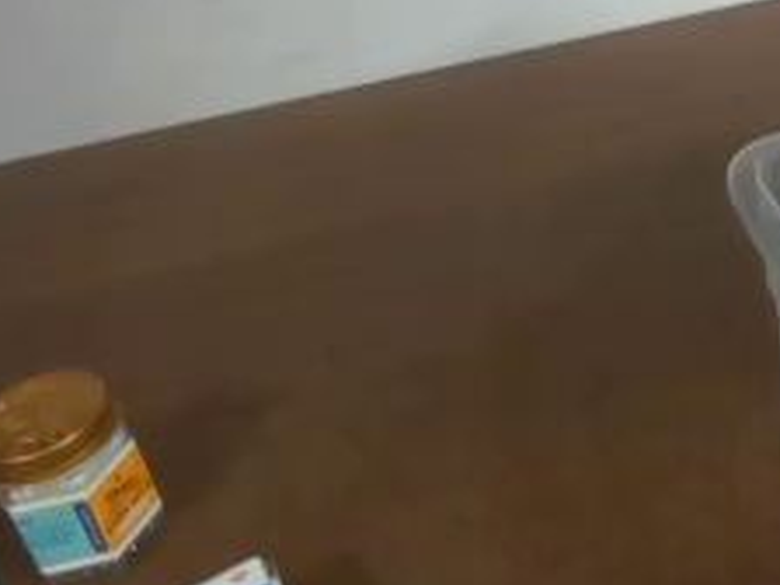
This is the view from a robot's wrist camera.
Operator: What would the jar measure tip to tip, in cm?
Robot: 5.9cm
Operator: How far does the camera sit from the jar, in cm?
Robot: 31.3cm
